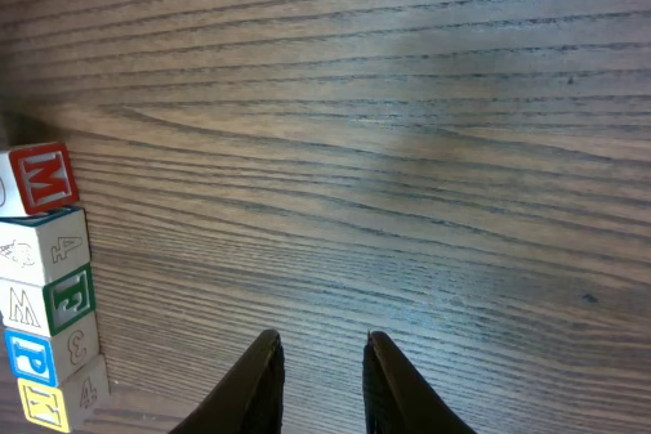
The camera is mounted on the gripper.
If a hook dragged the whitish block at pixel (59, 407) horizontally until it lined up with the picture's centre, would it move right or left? Right
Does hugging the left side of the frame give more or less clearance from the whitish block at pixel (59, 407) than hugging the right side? Less
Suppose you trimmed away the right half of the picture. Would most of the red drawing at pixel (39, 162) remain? Yes
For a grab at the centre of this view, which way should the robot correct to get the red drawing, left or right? Left
